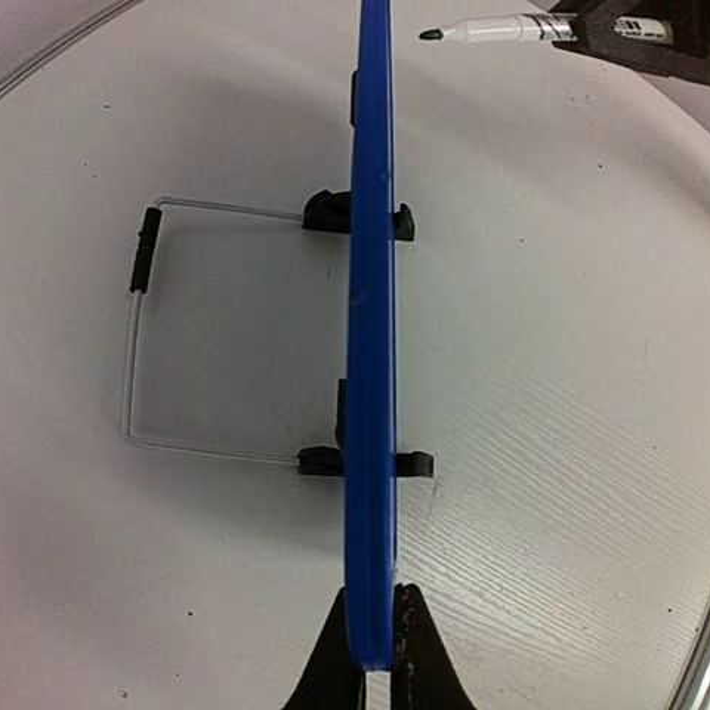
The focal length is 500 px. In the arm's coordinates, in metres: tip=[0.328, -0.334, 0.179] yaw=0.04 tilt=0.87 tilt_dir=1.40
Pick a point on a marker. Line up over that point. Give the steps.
Marker: at (512, 28)
Going straight down, the gripper lands at: (308, 567)
Error right in the image: about 0.034 m
Error up in the image: about 0.157 m
Image right, in the arm's axes = (cos(yaw), sin(yaw)) = (cos(0.04), sin(0.04)) = (0.999, 0.040)
Image up, in the arm's axes = (-sin(yaw), cos(yaw)) = (-0.040, 0.999)
Move = error right * image right + error up * image up = 0.034 * (0.999, 0.040) + 0.157 * (-0.040, 0.999) = (0.028, 0.158) m
New position = tip + move = (0.328, -0.334) + (0.028, 0.158) = (0.356, -0.176) m
Distance to move = sqrt(0.028^2 + 0.158^2) = 0.160 m
Already lined up (within 0.02 m)? 0.160 >= 0.02, so no
